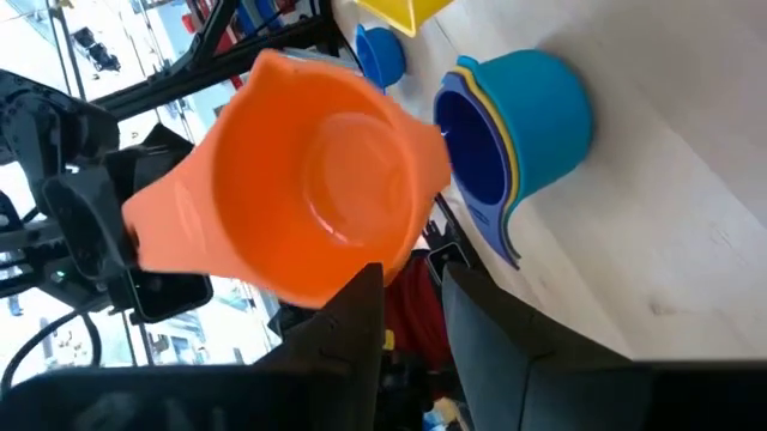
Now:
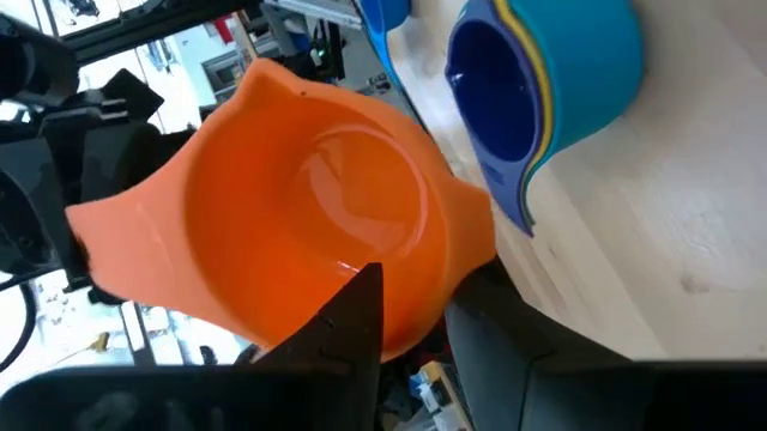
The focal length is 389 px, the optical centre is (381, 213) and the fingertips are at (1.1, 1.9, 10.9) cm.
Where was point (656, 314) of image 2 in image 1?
[636, 336]
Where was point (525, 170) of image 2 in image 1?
[502, 211]
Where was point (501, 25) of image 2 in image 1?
[471, 97]
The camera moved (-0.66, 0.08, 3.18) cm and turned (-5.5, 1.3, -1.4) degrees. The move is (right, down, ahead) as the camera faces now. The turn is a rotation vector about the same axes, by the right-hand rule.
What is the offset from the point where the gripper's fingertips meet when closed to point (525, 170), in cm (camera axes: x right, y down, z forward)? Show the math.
Match in image 1: (502, 211)
Lens distortion: small
With the camera's turn undone = (502, 211) rotated by (5.5, -1.3, 1.4) degrees = (493, 177)
Shift in x = 493 - 525 = -32 px
Pixels from centre = 493 - 381 = 112 px
Depth = (focal length · move right - pixels from centre · move ahead) / shift = (389 · (-0.66) - 112 · 3.18) / (-32) = (-256.74 - 356.16) / (-32) = -612.9 / (-32) = 19.2 cm
Right of the camera = (x - centre x) · depth / focal length = (525 - 381) · 19.2 / 389 = 7.1 cm
Down from the camera = (y - centre y) · depth / focal length = (170 - 213) · 19.2 / 389 = -2.1 cm
Offset = (right, down, depth) - fingertips = (7.1, -2.1, 19.2) - (1.1, 1.9, 10.9) = (6.0, -4.0, 8.3) cm
Between the fingers? no
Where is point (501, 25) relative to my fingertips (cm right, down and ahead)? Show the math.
Match in image 1: (471, 97)
Lens distortion: small
With the camera's turn undone = (471, 97) rotated by (5.5, -1.3, 1.4) degrees = (468, 58)
Shift in x = 468 - 501 = -33 px
Pixels from centre = 468 - 381 = 87 px
Depth = (focal length · move right - pixels from centre · move ahead) / shift = (389 · (-0.66) - 87 · 3.18) / (-33) = (-256.74 - 276.66) / (-33) = -533.4 / (-33) = 16.2 cm
Right of the camera = (x - centre x) · depth / focal length = (501 - 381) · 16.2 / 389 = 5.0 cm
Down from the camera = (y - centre y) · depth / focal length = (25 - 213) · 16.2 / 389 = -7.8 cm
Offset = (right, down, depth) - fingertips = (5.0, -7.8, 16.2) - (1.1, 1.9, 10.9) = (3.9, -9.7, 5.3) cm
Between the fingers? no
